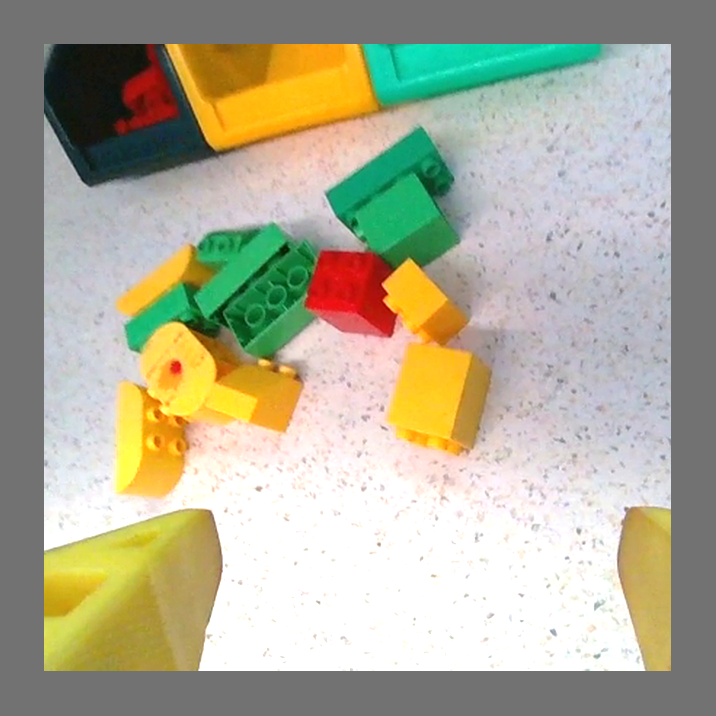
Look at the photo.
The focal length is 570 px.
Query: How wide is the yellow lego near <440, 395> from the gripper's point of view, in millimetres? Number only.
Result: 42
